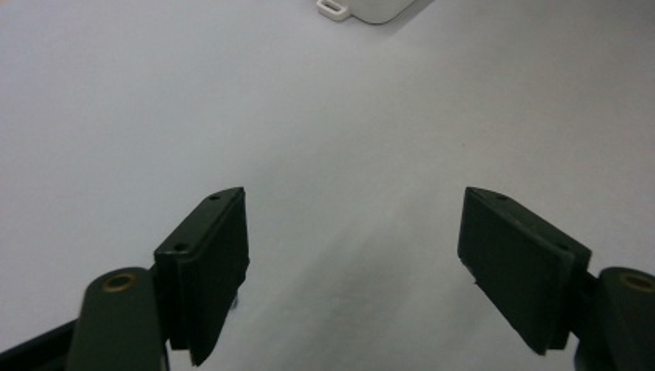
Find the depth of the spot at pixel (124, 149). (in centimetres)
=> 18.1
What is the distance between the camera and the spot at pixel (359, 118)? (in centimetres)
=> 16.7
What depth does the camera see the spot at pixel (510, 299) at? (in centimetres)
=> 7.9
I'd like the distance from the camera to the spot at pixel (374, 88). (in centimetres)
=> 17.4
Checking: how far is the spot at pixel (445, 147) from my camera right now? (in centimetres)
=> 15.1
